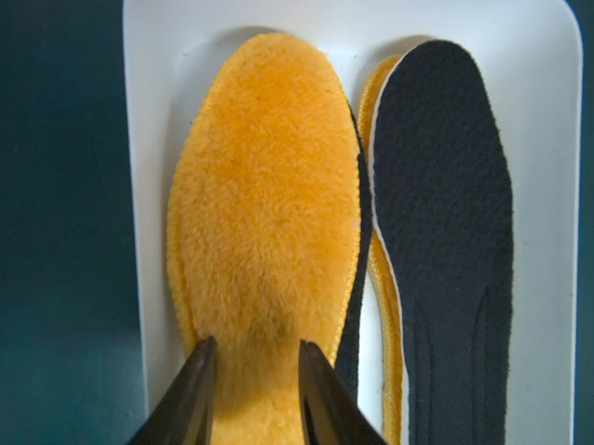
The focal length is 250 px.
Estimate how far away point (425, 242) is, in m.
0.120
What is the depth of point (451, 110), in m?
0.120
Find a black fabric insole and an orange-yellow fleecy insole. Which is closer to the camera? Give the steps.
Black fabric insole: pixel (440, 170), depth ≈ 12.0 cm
Orange-yellow fleecy insole: pixel (264, 215), depth ≈ 9.6 cm
Depths: 9.6 < 12.0
Closer to the camera: orange-yellow fleecy insole
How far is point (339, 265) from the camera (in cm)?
9.9
